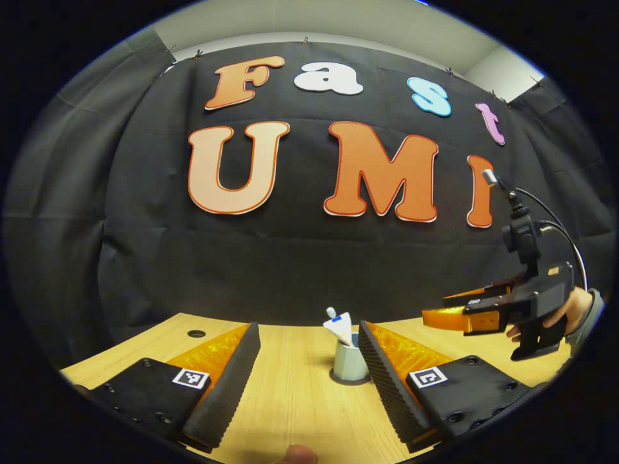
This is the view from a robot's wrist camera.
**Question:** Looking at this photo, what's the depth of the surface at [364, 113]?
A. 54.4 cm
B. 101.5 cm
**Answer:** A.

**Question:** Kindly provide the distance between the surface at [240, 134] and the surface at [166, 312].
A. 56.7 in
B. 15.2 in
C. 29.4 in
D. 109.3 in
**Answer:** C.

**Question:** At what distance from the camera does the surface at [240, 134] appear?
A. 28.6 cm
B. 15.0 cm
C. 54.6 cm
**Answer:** C.

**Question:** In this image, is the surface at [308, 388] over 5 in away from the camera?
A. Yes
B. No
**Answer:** A.

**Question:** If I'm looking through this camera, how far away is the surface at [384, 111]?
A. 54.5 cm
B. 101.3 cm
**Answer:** A.

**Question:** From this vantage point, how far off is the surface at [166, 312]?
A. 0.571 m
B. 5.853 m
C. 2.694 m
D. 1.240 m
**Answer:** A.

